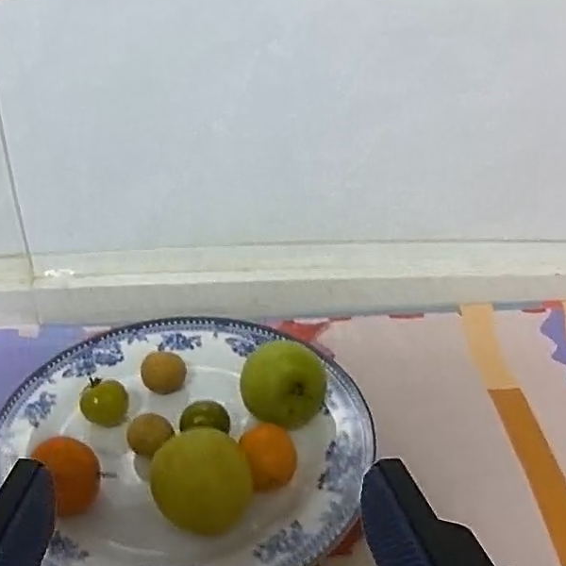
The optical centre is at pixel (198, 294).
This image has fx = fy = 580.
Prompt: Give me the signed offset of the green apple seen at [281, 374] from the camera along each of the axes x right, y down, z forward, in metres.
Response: 0.039, 0.035, 0.309

